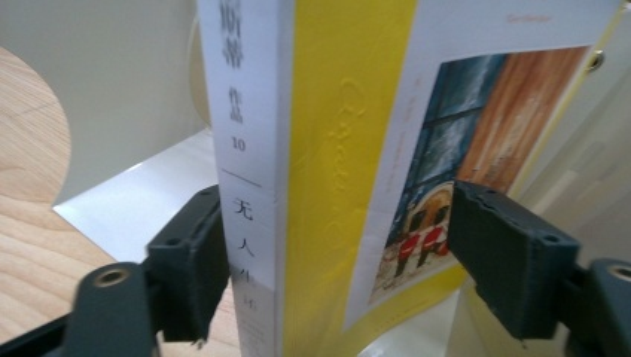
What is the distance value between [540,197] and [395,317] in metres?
0.11

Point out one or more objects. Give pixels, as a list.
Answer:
- book (328, 185)

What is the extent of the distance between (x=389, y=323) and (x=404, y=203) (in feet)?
0.33

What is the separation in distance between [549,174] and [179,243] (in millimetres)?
190

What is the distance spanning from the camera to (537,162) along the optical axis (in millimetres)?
173

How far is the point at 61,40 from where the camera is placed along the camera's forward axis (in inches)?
6.82

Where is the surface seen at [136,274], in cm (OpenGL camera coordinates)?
(-3.4, -1.8, -6.1)

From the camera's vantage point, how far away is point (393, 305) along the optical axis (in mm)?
165

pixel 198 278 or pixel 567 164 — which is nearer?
pixel 198 278

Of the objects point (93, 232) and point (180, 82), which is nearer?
point (93, 232)

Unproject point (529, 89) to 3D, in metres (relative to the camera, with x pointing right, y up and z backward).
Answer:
(0.075, 0.031, -0.113)

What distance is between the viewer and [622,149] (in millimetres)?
155

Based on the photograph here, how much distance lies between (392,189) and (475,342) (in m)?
0.16

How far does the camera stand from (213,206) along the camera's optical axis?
0.255 feet

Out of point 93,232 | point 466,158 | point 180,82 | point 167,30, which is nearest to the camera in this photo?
point 466,158

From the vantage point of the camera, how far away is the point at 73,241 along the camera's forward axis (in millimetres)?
197

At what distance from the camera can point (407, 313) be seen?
184 mm

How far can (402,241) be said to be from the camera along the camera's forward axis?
12.7 cm
